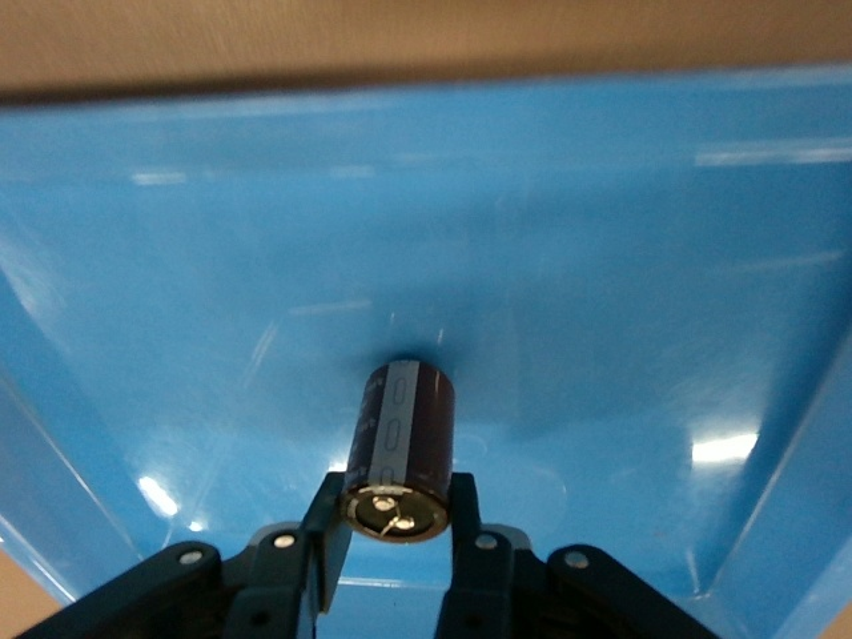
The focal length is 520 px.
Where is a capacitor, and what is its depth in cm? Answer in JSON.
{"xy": [394, 499], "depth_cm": 13.3}
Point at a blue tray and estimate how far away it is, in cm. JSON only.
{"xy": [617, 253], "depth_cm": 14.0}
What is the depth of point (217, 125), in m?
0.11
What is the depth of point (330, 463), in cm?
20.5
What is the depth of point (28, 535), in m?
0.21
